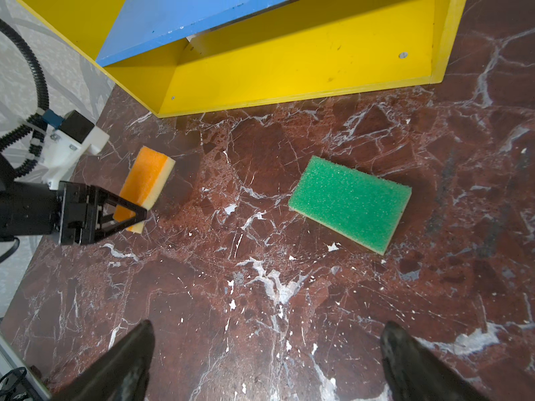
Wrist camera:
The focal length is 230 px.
The blue board lies at roughly 12.9 inches from the camera.
The green sponge is roughly 2.6 inches across.
The longest measurement of the green sponge is around 4.5 inches.
The vector from the blue board at pixel 153,22 to the marble at pixel 267,299 has a length of 15.5 inches.
From the lens, the green sponge is about 9.7 inches away.
